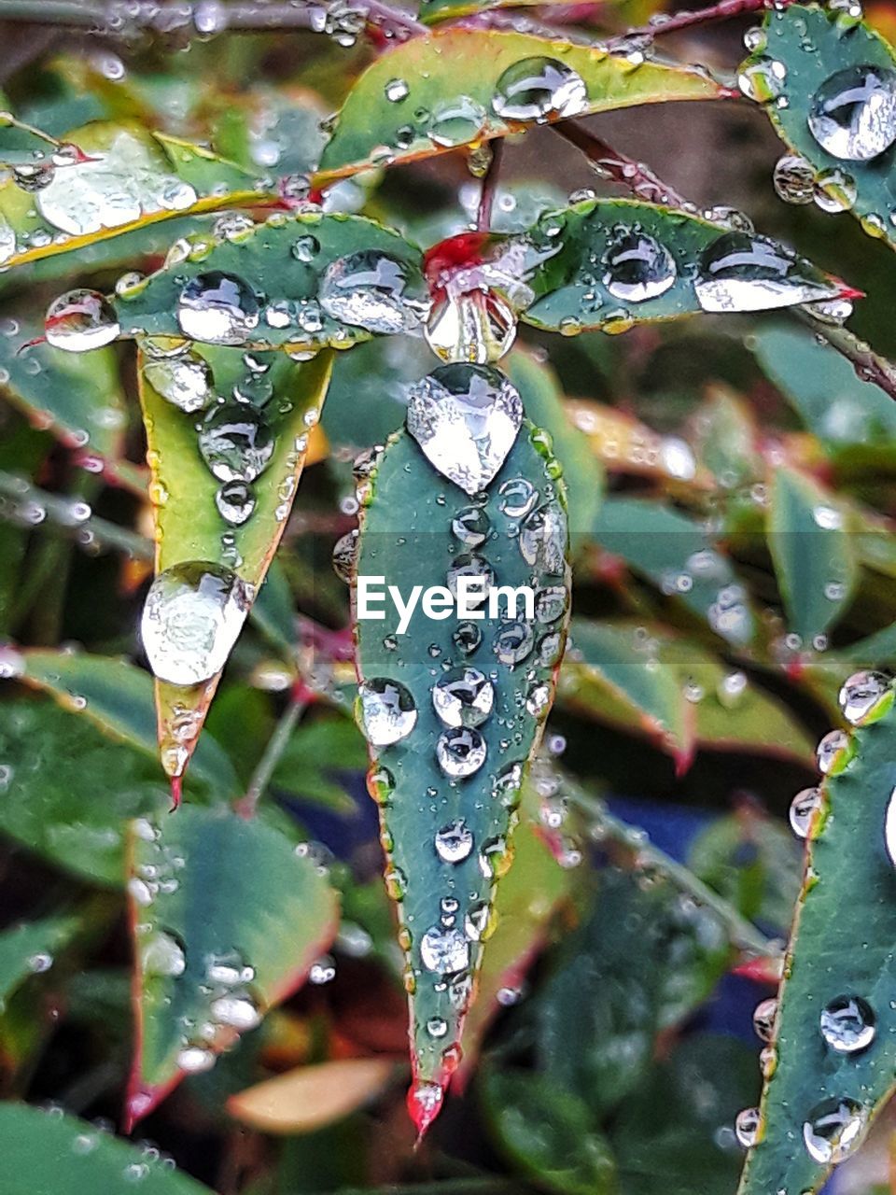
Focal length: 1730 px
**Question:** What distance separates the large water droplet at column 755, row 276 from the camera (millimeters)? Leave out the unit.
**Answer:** 93

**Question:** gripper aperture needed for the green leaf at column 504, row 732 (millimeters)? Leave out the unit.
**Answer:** 9

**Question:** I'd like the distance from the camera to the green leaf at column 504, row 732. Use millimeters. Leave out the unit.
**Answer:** 89

